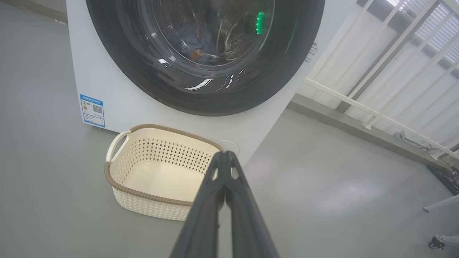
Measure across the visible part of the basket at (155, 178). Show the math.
True size ≈ 23.6 cm
Endpoints: (145, 214), (172, 128)
Size in the image = √((172 - 145)² + (214 - 128)²) = 90 px
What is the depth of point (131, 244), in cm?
39.6
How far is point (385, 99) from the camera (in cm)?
137.5
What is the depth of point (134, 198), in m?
0.372
